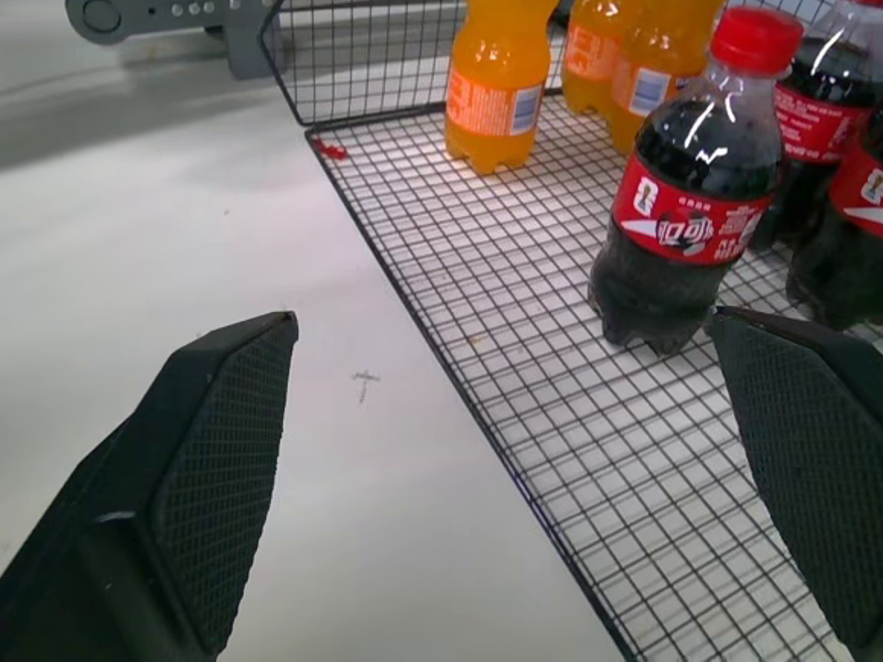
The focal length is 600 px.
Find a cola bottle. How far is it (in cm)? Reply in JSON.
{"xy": [702, 168], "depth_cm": 23.5}
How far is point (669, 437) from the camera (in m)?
0.264
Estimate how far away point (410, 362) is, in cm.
28.3
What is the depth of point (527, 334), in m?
0.301
